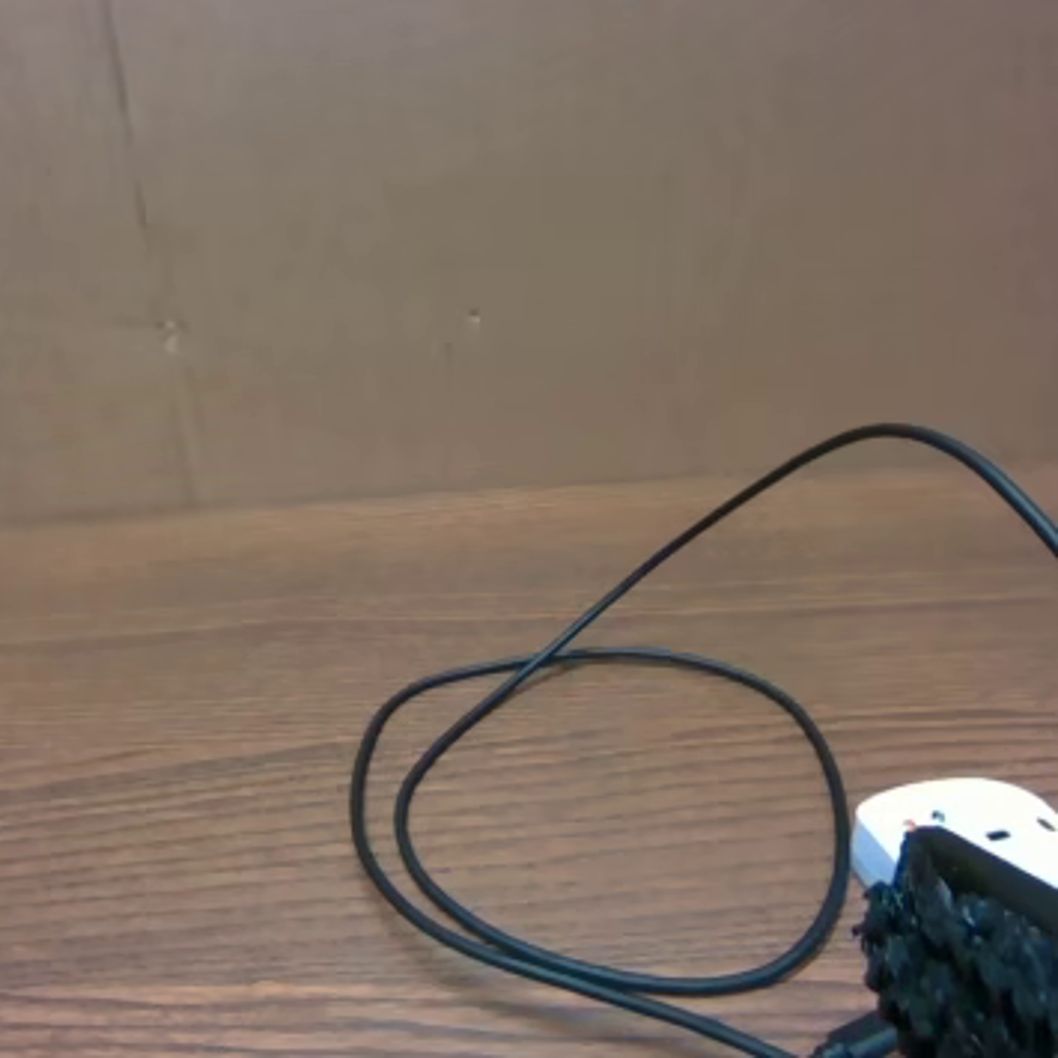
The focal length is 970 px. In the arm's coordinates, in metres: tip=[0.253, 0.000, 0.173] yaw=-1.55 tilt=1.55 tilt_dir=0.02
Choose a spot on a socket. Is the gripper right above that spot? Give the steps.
Socket: at (999, 815)
Where the gripper would land: below the picture
Error right in the picture ~ 0.172 m
Error up in the picture ~ 0.164 m
Picture right, in the arm's axes = (cos(yaw), sin(yaw)) = (cos(-1.55), sin(-1.55)) = (0.021, -1.000)
Picture up, in the arm's axes = (-sin(yaw), cos(yaw)) = (1.000, 0.021)
Move = error right * picture right + error up * picture up = 0.172 * (0.021, -1.000) + 0.164 * (1.000, 0.021) = (0.168, -0.169) m
New position = tip + move = (0.253, 0.000) + (0.168, -0.169) = (0.421, -0.169) m
Length of the move = sqrt(0.168**2 + (-0.169)**2) = 0.238 m
Lined up (within 0.02 m)? 0.238 >= 0.02, so no
